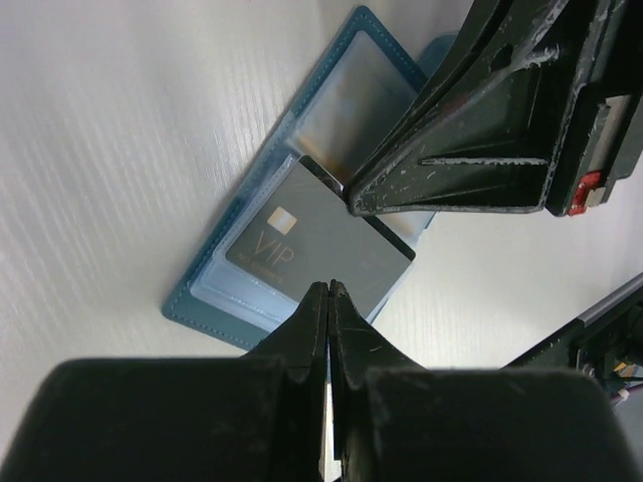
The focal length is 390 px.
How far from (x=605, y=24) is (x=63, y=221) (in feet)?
0.616

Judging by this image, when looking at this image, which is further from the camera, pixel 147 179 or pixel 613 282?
pixel 613 282

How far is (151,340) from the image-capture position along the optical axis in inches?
6.39

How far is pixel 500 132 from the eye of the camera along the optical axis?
6.06 inches

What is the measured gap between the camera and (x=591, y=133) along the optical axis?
0.133 m

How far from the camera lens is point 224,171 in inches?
6.28

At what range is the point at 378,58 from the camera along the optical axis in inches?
6.99

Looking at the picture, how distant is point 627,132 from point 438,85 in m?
0.067

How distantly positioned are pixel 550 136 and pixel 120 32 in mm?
156

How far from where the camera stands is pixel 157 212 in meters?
0.150

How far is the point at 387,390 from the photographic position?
1.28 inches

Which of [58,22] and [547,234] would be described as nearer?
[58,22]

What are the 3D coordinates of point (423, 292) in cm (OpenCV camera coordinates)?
(5.9, 3.1, 23.9)

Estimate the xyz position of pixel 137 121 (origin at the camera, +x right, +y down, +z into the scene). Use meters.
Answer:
(-0.068, -0.043, 0.139)

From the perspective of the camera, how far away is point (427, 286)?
0.239 metres

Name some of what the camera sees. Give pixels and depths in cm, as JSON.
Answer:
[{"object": "dark grey card", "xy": [316, 246], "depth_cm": 18.3}]

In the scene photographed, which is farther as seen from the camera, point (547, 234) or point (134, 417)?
point (547, 234)
